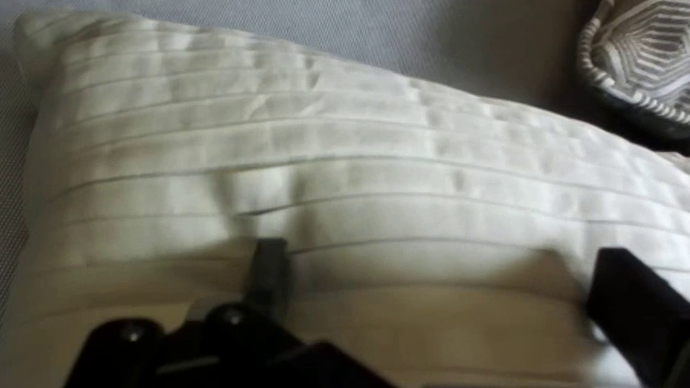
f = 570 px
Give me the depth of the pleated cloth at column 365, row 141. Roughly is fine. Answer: 7 inches
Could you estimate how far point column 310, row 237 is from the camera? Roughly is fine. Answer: 6 inches
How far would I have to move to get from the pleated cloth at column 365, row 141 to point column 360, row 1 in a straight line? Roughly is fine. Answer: 8 inches
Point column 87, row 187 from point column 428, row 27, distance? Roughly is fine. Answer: 10 inches
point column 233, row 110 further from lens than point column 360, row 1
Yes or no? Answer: no
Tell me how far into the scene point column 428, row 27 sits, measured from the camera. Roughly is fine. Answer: 14 inches
